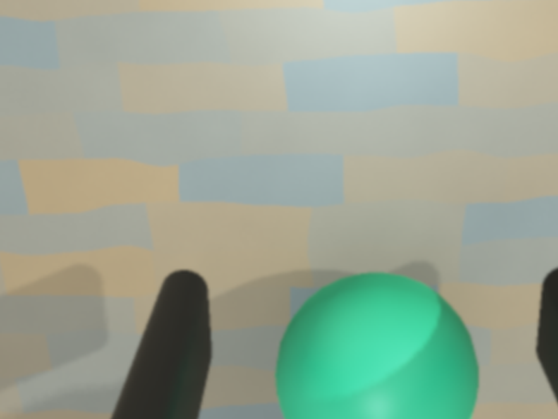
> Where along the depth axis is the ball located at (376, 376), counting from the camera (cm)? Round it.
16 cm
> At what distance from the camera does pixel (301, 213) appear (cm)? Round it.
19 cm
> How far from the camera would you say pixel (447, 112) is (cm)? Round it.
17 cm
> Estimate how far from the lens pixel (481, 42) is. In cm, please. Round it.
17 cm
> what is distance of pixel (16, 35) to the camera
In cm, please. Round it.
18 cm
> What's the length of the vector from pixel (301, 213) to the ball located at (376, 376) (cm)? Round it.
5 cm
